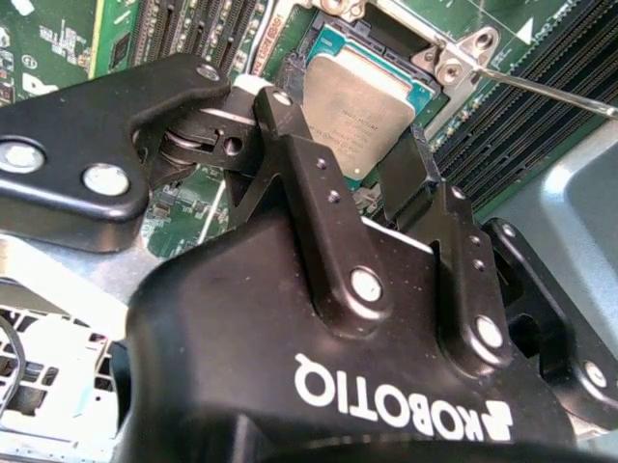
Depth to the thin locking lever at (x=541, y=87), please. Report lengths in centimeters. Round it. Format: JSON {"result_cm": 11}
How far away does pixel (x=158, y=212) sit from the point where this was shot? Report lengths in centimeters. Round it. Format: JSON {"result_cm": 19}
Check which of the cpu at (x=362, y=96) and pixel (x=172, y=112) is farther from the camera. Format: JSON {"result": "cpu at (x=362, y=96)"}
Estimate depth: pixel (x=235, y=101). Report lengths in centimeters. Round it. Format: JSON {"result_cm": 10}
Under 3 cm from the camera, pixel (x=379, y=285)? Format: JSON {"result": false}
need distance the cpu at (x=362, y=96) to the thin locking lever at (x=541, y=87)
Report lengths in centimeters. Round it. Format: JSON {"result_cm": 5}
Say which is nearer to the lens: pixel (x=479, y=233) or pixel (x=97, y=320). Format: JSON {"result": "pixel (x=97, y=320)"}
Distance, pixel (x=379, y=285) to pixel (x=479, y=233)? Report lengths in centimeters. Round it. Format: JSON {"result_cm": 4}
